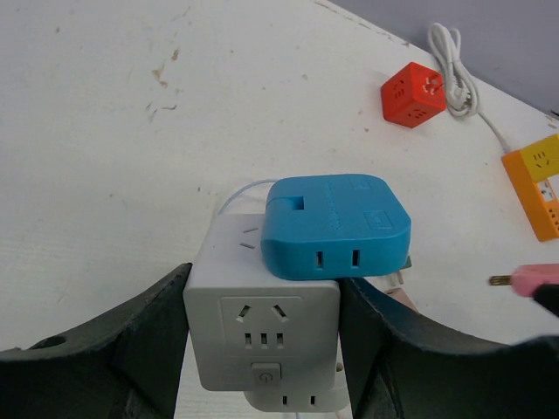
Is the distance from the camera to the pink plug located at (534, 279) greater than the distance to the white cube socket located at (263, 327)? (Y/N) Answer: Y
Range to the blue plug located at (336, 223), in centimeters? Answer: 12.5
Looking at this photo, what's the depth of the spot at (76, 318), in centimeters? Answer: 26.0
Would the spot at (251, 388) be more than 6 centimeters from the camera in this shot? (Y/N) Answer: Y
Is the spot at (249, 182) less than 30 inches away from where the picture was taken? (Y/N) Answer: Y
